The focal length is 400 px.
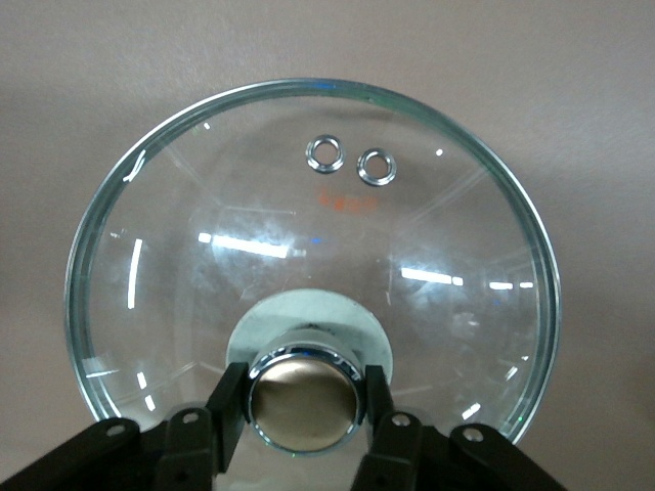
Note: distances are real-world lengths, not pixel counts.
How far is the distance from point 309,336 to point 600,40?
0.742 feet

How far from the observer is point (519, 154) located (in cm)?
23.5

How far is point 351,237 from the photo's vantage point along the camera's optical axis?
0.242 meters

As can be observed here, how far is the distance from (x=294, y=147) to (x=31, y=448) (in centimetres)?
31.0

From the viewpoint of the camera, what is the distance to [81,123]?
9.30 inches

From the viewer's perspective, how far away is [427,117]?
0.186m

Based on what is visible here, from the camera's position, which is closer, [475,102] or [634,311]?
[475,102]

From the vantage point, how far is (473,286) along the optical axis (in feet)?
0.744

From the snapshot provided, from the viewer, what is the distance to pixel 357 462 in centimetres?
23.3

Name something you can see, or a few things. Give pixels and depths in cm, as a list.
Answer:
- lid (306, 236): 24.1 cm

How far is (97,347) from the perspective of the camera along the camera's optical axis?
20.6 centimetres

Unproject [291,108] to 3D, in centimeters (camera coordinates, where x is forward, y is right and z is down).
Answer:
(21.5, -2.1, -7.6)

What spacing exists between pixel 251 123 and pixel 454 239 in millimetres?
131

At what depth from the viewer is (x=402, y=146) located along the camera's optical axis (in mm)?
222

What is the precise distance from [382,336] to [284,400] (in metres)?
0.049

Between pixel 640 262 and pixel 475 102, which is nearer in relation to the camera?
pixel 475 102

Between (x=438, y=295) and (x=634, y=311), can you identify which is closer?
(x=438, y=295)

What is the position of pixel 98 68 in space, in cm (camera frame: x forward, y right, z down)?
(22.7, -13.4, -10.5)
